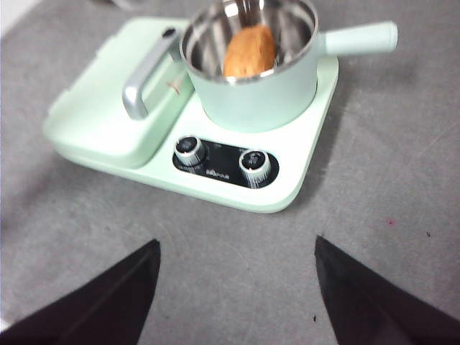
(1) In the image, to point at the orange-brown potato seen at (249, 55), up or down for the end effector?
a: down b: up
Solution: b
(2) Is the orange-brown potato seen at (249, 55) right of the gripper or left of it?
a: right b: left
Solution: a
(3) How much does the wrist need to advance for the fingertips to be even with the orange-brown potato seen at (249, 55)?
a: 14.0 centimeters b: 26.7 centimeters
Solution: b
